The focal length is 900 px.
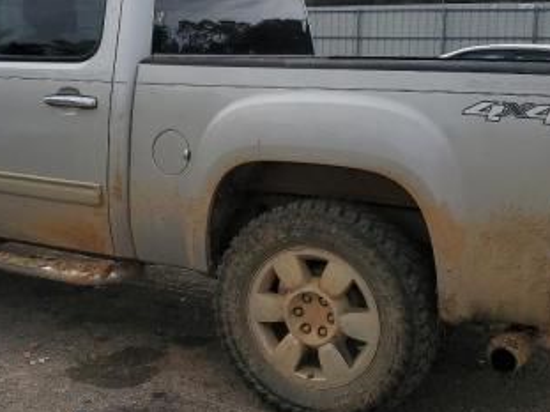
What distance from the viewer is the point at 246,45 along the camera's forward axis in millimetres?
4769

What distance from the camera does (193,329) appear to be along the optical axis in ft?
16.3

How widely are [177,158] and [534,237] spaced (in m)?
1.50

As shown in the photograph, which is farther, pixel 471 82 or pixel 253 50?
pixel 253 50

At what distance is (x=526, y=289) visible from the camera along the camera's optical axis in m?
3.29

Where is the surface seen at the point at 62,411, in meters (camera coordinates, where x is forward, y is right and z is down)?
(3.85, -0.92, 0.89)

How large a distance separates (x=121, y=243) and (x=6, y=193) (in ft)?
2.28

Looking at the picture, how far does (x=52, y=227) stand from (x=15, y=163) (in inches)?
14.1

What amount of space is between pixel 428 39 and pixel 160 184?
27049 mm

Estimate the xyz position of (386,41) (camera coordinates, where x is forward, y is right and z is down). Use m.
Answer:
(30.46, 3.68, -5.46)

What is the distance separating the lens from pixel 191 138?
3801 millimetres

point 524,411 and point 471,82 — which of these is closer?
point 471,82

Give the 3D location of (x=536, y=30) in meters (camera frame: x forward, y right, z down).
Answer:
(28.58, 8.02, -5.38)

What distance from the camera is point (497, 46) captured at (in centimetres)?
1073

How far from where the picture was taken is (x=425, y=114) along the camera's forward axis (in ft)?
10.8

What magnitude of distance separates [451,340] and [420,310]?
1523mm

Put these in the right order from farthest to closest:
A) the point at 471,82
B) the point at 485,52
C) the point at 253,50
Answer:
the point at 485,52 → the point at 253,50 → the point at 471,82

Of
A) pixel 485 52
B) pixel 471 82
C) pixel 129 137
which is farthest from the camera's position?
pixel 485 52

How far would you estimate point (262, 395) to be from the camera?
384cm

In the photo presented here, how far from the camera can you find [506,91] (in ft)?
10.4

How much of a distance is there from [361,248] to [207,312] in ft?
6.45

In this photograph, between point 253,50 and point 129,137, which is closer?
point 129,137

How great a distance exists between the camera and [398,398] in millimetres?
3600
